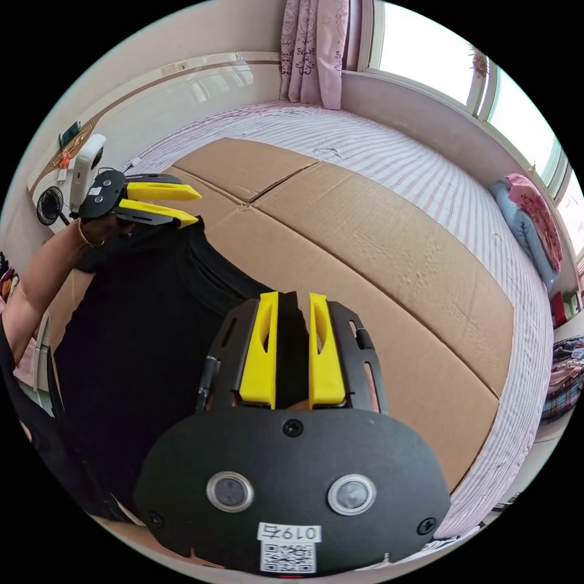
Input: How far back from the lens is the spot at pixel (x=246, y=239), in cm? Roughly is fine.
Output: 33
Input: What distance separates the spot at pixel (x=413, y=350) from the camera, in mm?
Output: 237
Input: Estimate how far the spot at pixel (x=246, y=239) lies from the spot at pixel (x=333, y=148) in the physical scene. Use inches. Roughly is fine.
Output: 24
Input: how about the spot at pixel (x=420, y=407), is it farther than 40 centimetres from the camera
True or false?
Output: false
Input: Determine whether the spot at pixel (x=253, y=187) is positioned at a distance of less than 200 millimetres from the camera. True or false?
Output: false
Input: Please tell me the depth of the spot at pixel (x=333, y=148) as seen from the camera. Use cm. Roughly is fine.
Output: 55
